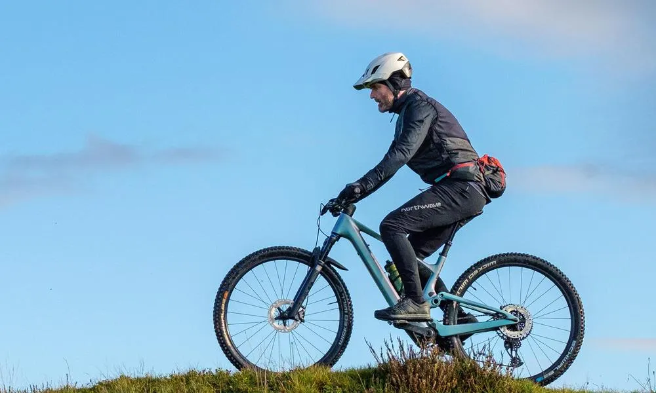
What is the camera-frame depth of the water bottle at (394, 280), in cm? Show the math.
Opposite edges: (387, 260), (401, 295)
Real size across the line of sight ~ 42.6 cm
Size in pixels = sqrt((401 - 387)**2 + (295 - 260)**2) = 38 px
Focal length ~ 990 px
Depth = focal length * real size / size in pixels = 990 * 42.6 / 38 = 1109.8 cm
